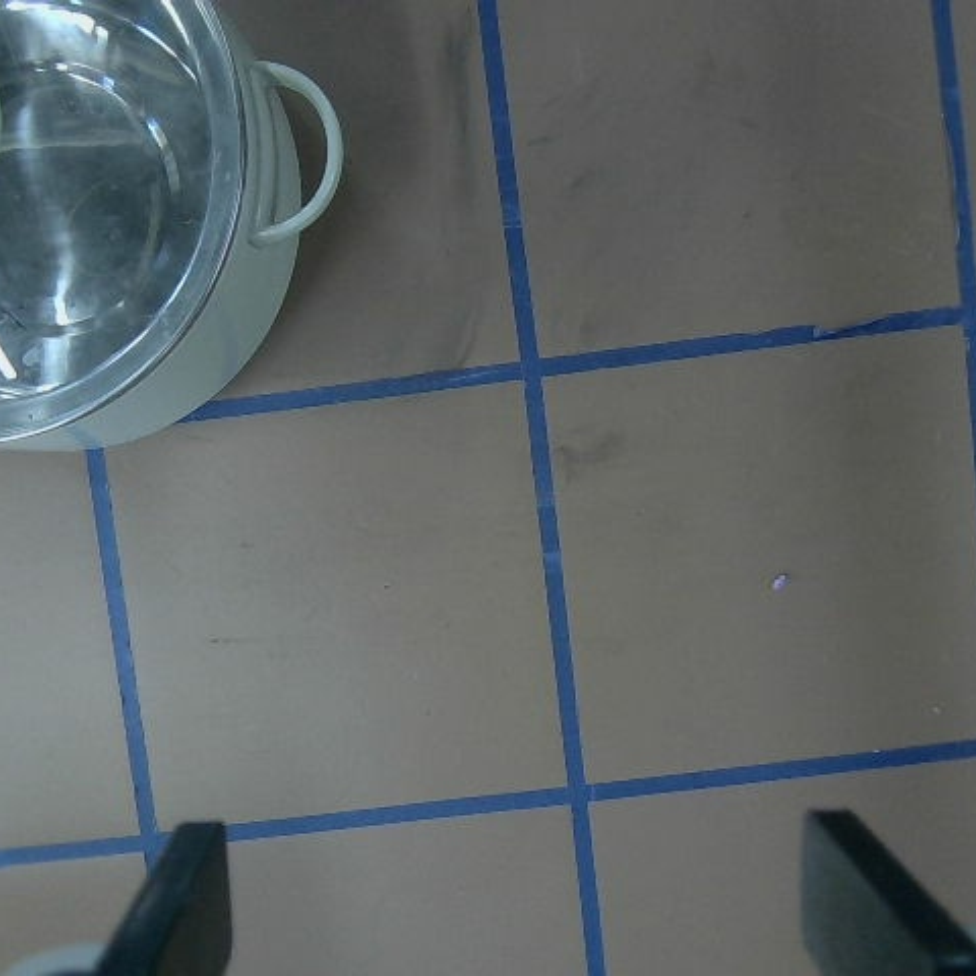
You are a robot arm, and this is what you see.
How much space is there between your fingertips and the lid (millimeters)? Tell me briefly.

approx 378mm

